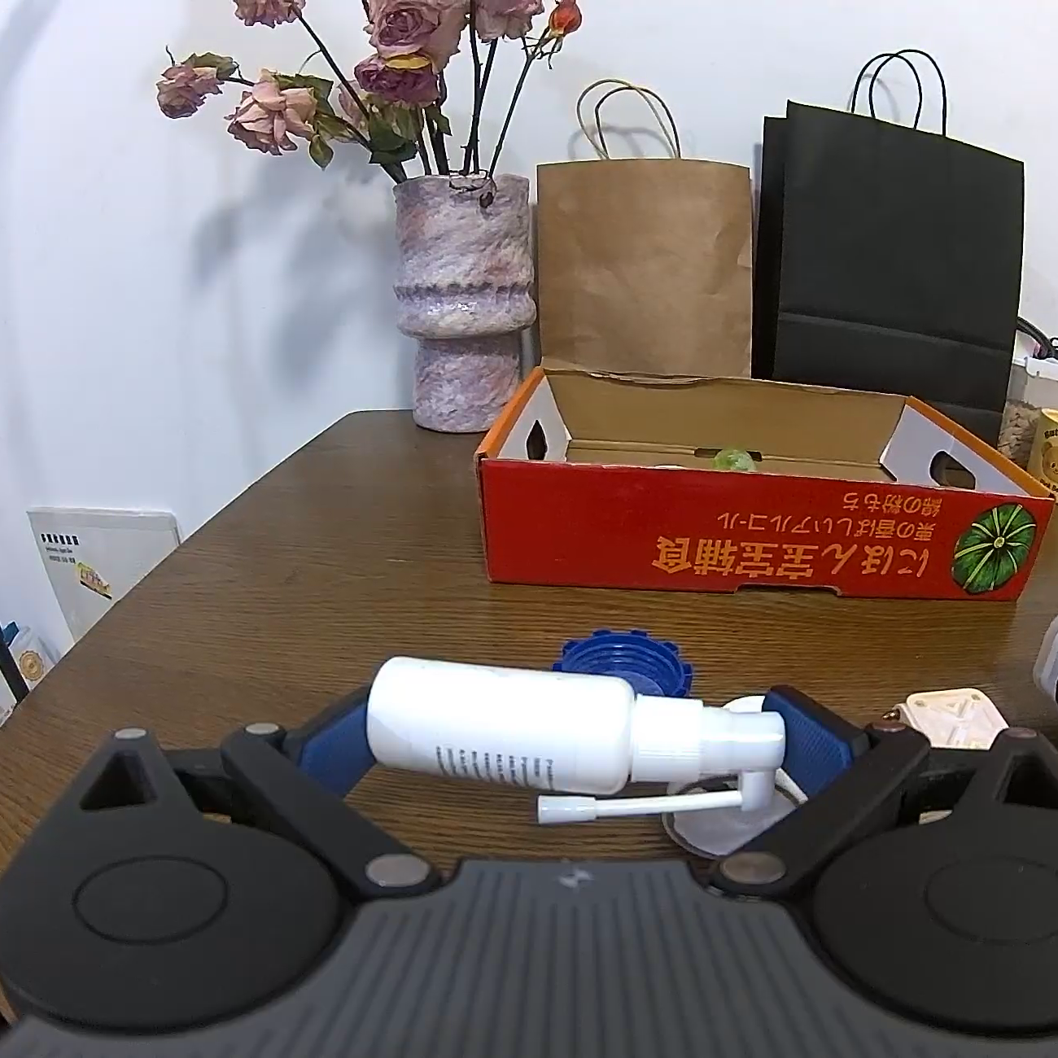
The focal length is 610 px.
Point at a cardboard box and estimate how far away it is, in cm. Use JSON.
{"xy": [601, 487], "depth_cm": 28.8}
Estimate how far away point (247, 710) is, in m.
0.23
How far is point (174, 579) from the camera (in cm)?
31.9
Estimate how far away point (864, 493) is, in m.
0.28
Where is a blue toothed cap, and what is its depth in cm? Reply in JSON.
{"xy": [651, 662], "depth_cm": 23.8}
